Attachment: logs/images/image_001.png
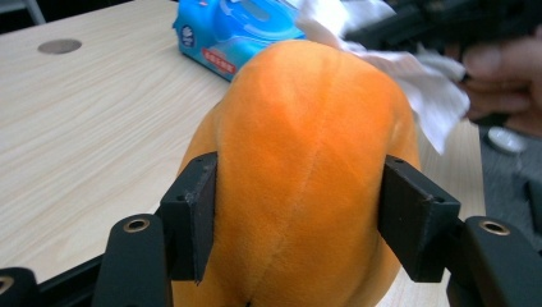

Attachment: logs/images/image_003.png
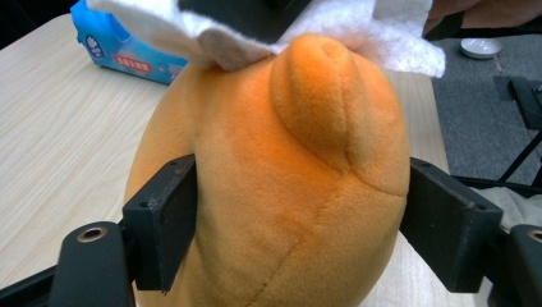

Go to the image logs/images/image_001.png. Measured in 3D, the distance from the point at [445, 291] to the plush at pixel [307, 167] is 0.165 meters.
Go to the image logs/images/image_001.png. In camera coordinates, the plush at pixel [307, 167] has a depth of 0.076 meters.
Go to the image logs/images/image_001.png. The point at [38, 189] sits 0.203 meters from the camera.
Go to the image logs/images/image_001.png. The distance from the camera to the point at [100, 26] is 0.424 meters.
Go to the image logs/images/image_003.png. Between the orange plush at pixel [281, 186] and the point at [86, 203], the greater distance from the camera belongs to the point at [86, 203].
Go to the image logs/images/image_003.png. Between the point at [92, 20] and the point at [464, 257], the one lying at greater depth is the point at [92, 20].
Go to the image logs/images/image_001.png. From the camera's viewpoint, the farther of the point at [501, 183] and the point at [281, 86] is the point at [501, 183].
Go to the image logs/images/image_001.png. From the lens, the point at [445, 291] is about 0.175 meters away.
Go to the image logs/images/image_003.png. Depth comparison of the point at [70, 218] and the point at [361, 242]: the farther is the point at [70, 218].
